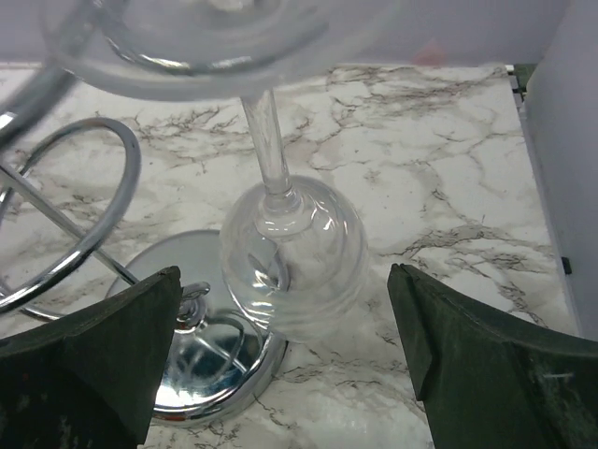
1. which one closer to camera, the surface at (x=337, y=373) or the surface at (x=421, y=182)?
the surface at (x=337, y=373)
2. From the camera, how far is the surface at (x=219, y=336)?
roughly 0.255 m
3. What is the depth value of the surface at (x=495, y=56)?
roughly 0.410 m
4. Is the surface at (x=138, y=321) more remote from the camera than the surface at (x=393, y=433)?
no
